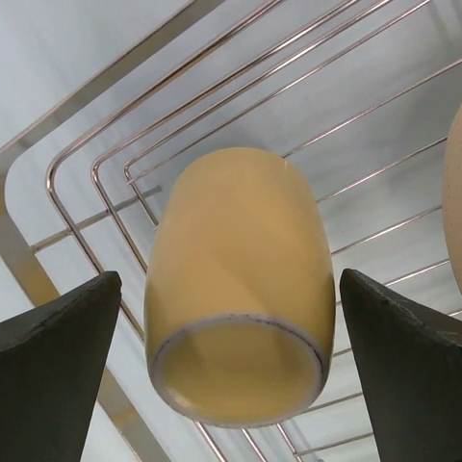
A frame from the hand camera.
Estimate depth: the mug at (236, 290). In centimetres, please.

10.9 cm, roughly.

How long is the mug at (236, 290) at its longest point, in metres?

Looks like 0.112 m.

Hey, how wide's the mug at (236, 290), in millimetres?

Around 64 mm across.

